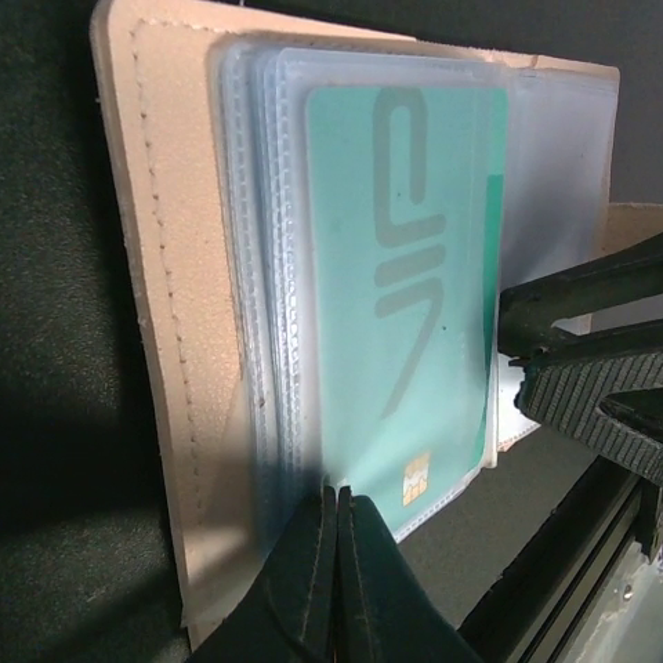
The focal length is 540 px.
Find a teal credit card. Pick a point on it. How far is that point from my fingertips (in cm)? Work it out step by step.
Where the fingertips would meet: pixel (336, 523), depth ~ 9.6 cm
Teal credit card: pixel (406, 159), depth ~ 8.8 cm
Ahead = object depth - fingertip depth = 8.8 - 9.6 = -0.8 cm
Right of the fingertips ~ 1.1 cm
Down from the fingertips ~ -6.2 cm
Distance = sqrt(ahead**2 + right**2 + down**2) = sqrt((-0.8)**2 + 1.1**2 + (-6.2)**2) = 6.3 cm
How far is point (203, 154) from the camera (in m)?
0.066
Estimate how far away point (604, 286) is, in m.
0.127
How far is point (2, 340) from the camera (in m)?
0.059
